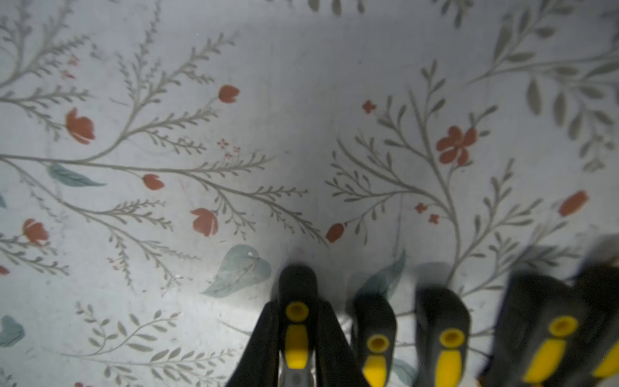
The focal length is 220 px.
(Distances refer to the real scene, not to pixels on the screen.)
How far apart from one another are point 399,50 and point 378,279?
0.079m

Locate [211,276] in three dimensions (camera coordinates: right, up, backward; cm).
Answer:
(-3.9, -3.5, -9.5)

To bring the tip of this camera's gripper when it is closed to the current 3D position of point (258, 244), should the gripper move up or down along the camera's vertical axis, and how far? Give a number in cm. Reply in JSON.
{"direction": "up", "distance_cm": 2.9}

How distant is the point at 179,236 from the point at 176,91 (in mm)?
53

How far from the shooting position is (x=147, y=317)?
10.4 centimetres

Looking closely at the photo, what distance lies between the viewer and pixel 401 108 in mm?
73

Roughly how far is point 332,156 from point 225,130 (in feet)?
0.130

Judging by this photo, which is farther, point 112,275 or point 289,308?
point 112,275

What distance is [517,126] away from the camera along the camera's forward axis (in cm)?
7.2

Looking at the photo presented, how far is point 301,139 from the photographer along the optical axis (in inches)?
3.06

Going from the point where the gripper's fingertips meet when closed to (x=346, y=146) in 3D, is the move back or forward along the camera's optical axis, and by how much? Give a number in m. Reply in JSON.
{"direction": "back", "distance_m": 0.018}

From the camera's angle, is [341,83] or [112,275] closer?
[341,83]

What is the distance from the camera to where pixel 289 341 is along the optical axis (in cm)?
7.2

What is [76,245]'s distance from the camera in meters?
0.096

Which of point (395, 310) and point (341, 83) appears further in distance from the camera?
point (395, 310)

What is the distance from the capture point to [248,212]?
0.283 ft

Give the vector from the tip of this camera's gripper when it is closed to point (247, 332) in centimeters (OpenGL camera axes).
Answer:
(-2.5, -1.2, -0.7)

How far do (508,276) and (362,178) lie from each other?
7.1cm

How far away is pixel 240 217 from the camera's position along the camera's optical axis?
0.087m

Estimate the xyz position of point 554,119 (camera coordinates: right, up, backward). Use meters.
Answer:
(0.084, 0.021, -0.071)

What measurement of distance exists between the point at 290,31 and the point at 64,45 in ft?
0.257

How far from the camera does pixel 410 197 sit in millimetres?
81

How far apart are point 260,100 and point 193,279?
7.7cm

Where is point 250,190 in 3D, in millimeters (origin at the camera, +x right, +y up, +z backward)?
(-19, 0, -84)

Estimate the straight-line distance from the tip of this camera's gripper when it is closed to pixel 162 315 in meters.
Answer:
0.066
